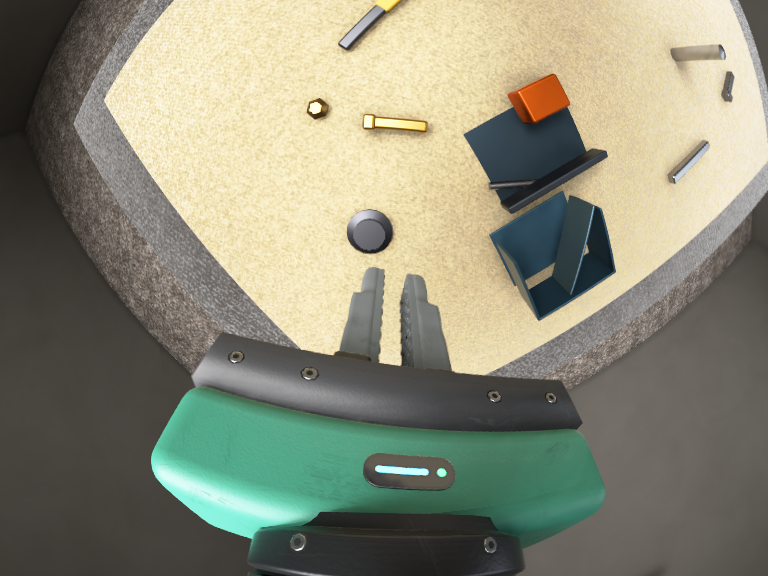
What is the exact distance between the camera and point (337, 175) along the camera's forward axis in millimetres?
267

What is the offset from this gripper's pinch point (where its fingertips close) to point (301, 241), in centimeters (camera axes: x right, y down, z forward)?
(-9.4, -4.9, 13.7)

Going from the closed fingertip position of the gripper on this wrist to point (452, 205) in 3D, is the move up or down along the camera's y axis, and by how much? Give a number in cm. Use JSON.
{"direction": "up", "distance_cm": 8.2}

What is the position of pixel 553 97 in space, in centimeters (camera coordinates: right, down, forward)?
(15.5, -17.5, 19.3)

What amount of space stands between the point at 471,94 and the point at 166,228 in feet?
1.286

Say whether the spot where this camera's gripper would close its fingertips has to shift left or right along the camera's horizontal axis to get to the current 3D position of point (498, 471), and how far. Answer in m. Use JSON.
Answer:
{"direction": "right", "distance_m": 0.020}

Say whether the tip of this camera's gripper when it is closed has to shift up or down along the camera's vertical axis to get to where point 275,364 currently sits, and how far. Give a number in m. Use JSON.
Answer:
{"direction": "down", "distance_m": 0.021}

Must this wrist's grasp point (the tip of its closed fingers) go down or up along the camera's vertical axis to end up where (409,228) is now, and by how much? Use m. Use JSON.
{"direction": "up", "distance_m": 0.060}

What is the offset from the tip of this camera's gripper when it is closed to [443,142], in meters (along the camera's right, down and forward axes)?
(0.052, -0.137, 0.083)

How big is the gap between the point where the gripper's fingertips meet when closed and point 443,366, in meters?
0.074

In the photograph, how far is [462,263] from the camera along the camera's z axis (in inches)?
12.18

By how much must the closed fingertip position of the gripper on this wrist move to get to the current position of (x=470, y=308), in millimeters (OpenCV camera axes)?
(99, 26, 173)

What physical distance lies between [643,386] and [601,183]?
162.4 centimetres

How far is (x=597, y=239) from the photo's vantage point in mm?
231

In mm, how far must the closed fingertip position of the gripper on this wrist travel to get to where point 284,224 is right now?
182

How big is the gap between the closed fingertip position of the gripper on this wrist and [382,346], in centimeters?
21.9

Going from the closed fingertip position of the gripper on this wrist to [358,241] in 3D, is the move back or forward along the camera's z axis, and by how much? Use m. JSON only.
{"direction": "forward", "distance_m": 0.123}

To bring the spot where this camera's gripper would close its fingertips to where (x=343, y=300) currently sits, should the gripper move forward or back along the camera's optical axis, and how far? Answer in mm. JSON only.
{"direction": "forward", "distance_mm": 172}

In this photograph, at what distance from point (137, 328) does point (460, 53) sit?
6.286 ft

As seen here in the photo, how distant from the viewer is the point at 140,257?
1.090 m
